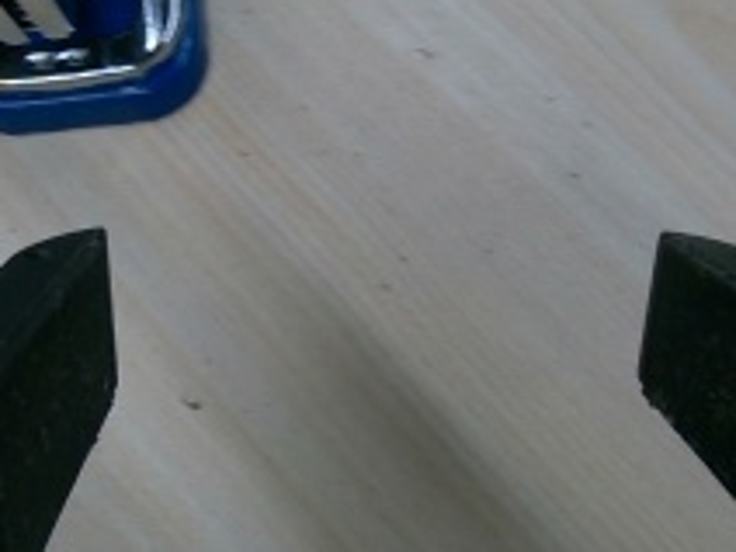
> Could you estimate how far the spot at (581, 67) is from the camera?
It's about 17.0 centimetres away.
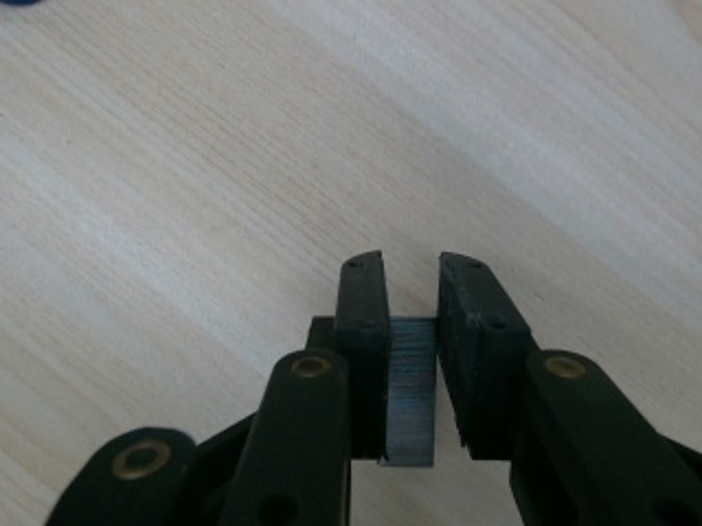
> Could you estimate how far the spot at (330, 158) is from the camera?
It's about 13.0 centimetres away.
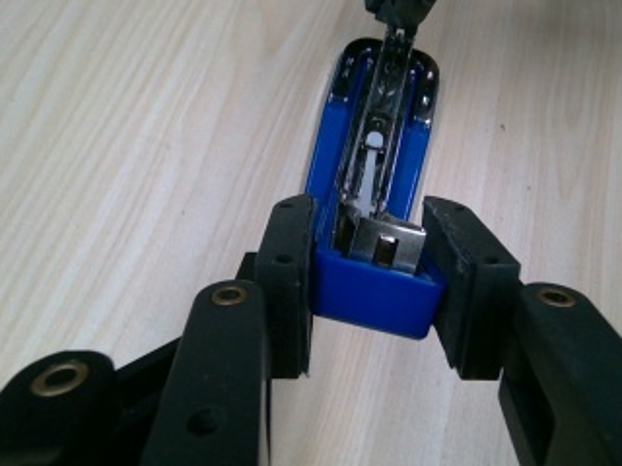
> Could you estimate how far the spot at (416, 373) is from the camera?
It's about 18.0 centimetres away.
